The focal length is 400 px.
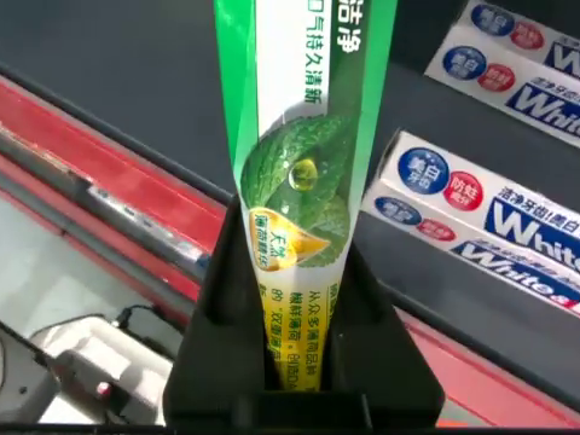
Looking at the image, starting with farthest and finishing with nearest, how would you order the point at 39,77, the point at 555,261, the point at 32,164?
the point at 32,164
the point at 39,77
the point at 555,261

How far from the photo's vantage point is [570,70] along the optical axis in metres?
0.24

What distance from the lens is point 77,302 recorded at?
3.399ft

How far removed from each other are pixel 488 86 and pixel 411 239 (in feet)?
0.38

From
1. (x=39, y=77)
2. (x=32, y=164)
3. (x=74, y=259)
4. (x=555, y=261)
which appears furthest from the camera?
(x=74, y=259)

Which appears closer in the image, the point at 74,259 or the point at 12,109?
the point at 12,109

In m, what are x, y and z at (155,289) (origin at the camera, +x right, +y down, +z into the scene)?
(-0.342, 0.183, 0.975)

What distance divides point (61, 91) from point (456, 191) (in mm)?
271

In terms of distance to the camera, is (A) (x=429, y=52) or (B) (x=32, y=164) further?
(B) (x=32, y=164)

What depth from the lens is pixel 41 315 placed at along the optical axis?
1.03 meters

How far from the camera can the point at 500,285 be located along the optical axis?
0.24m

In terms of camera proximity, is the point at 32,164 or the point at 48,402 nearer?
the point at 48,402

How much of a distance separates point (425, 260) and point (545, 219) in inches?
2.46

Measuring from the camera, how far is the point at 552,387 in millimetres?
222

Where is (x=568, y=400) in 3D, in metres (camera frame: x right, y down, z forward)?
(0.145, 0.096, 0.222)

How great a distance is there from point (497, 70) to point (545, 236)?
0.12m

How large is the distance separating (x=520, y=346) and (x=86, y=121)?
0.996 feet

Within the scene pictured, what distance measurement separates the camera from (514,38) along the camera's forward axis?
0.25 meters

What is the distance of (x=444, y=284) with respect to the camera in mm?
236

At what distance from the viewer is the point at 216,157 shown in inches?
10.24

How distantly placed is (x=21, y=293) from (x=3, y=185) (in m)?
0.31

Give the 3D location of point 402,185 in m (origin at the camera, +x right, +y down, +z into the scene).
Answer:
(0.057, -0.016, 0.209)

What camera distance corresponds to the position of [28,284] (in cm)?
104.7
